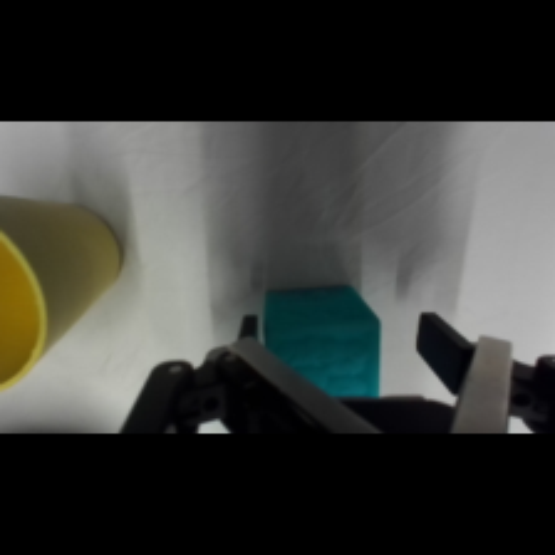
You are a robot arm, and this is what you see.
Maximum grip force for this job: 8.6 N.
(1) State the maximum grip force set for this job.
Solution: 8.6 N
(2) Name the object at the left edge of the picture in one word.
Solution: Cup
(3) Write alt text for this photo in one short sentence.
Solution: A robot gripper is poised around a teal cube, with a yellow cup off to the left.
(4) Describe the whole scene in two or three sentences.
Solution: A gripper with dark fingers and pale strips reaches in from the bottom of the view, with a teal cube between its fingers. A yellow cup lies partly out of frame on the left. Both objects are on a pale, slightly wrinkled surface with soft shadows across it.
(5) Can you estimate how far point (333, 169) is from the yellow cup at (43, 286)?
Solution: 5.7 inches
